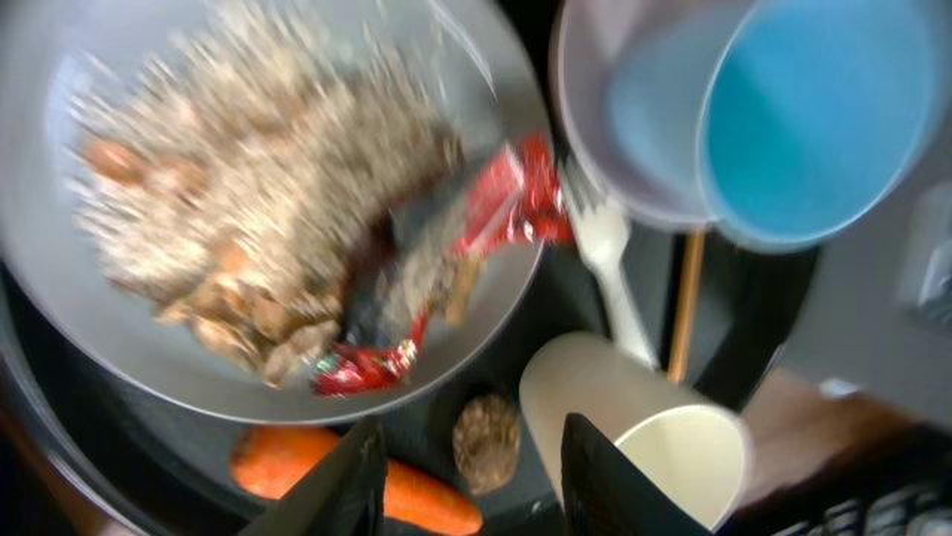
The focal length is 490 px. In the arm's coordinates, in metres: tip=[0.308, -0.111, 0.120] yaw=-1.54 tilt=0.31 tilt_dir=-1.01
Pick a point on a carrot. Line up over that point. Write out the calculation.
Carrot: pixel (278, 451)
Spot straight below the gripper: (413, 300)
Error right in the picture ≈ -0.053 m
Error up in the picture ≈ -0.065 m
Picture right, in the arm's axes = (cos(yaw), sin(yaw)) = (cos(-1.54), sin(-1.54)) = (0.031, -1.000)
Picture up, in the arm's axes = (-sin(yaw), cos(yaw)) = (1.000, 0.031)
Move = error right × picture right + error up × picture up = -0.053 × (0.031, -1.000) + (-0.065) × (1.000, 0.031) = (-0.067, 0.051) m
Target = tip + move = (0.308, -0.111) + (-0.067, 0.051) = (0.241, -0.060) m
Length of the move = √((-0.067)² + 0.051²) = 0.084 m
Lined up to begin with (within 0.02 m)? 0.084 ≥ 0.02, so no
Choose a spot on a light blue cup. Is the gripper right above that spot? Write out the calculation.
Light blue cup: pixel (778, 97)
Spot straight below the gripper: (413, 300)
Error right in the picture ≈ 0.130 m
Error up in the picture ≈ 0.069 m
Picture right, in the arm's axes = (cos(yaw), sin(yaw)) = (cos(-1.54), sin(-1.54)) = (0.031, -1.000)
Picture up, in the arm's axes = (-sin(yaw), cos(yaw)) = (1.000, 0.031)
Move = error right × picture right + error up × picture up = 0.130 × (0.031, -1.000) + 0.069 × (1.000, 0.031) = (0.073, -0.128) m
Target = tip + move = (0.308, -0.111) + (0.073, -0.128) = (0.381, -0.239) m
Length of the move = √(0.073² + (-0.128)²) = 0.147 m
Lined up (within 0.02 m)? 0.147 ≥ 0.02, so no
